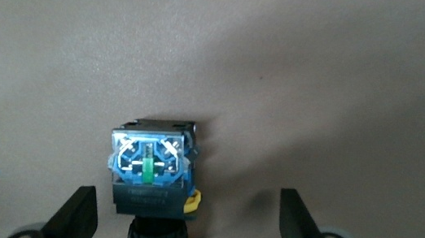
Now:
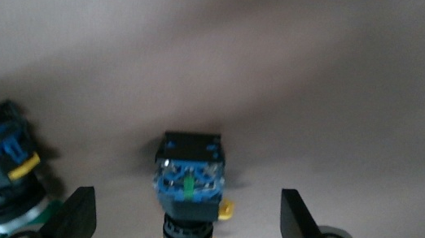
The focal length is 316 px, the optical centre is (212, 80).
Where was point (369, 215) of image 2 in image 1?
out of view
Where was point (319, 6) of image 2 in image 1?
[360, 208]
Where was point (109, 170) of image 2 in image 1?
out of view
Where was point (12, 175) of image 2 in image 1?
out of view
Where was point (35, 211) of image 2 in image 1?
out of view
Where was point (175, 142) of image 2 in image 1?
moved
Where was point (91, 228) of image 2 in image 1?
on the gripper
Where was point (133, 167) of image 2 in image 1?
out of view
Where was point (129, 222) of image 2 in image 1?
out of view
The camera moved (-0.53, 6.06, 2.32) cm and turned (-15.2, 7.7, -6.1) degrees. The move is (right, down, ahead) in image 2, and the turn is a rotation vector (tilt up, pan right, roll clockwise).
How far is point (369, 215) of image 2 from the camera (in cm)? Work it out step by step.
In image 1: out of view, so can't triangulate
Depth: about 19.1 cm
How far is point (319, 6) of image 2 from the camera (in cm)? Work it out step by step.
In image 1: (360, 208)
Lens distortion: small
With the camera's turn undone = (360, 208) rotated by (15.2, -7.7, 6.1) degrees = (294, 125)
Parallax in y = 125 - 6 = 119 px
Pixels from centre = 125 - 80 = 45 px
Depth = (focal length * move down - pixels from centre * move ahead) / parallax = (316 * 6.06 - 45 * 2.32) / 119 = (1914.96 - 104.4) / 119 = 1810.56 / 119 = 15.2 cm
